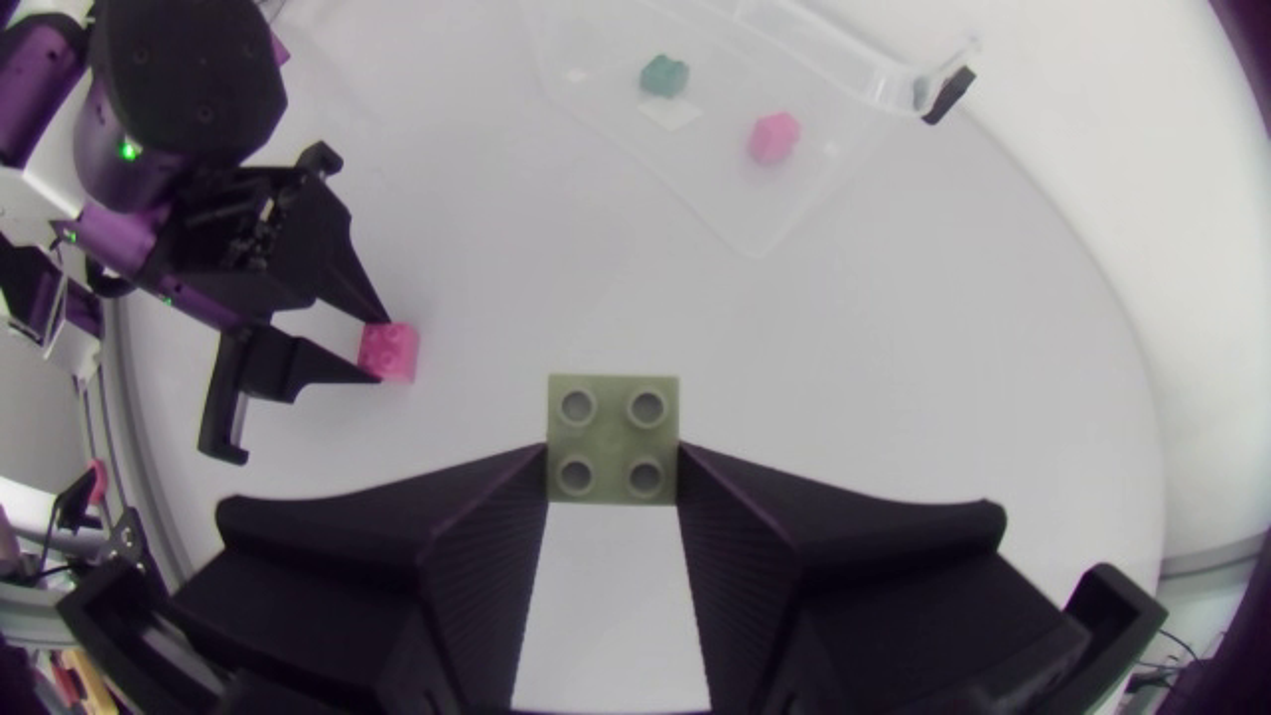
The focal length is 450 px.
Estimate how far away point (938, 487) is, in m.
0.230
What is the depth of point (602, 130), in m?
0.323
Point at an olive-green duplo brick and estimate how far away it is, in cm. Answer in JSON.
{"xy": [614, 422], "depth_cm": 10.0}
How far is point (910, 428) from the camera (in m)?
0.245
